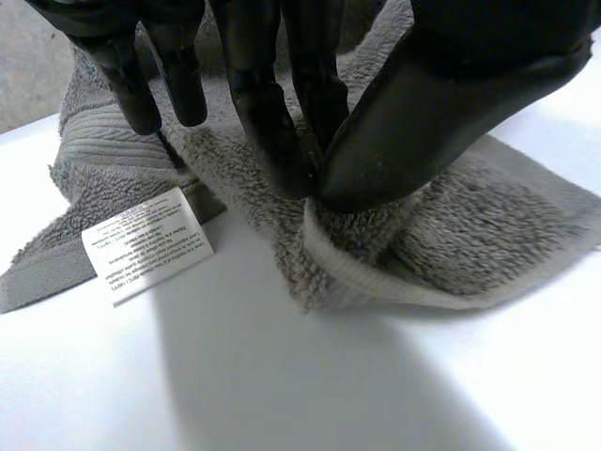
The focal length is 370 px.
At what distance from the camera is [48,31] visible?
0.552 meters

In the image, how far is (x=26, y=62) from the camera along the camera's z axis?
1.825ft

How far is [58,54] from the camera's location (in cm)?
56.9

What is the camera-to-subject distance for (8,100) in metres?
0.567

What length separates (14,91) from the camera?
0.565m

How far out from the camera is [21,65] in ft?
1.822

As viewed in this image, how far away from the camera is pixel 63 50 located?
1.866 ft
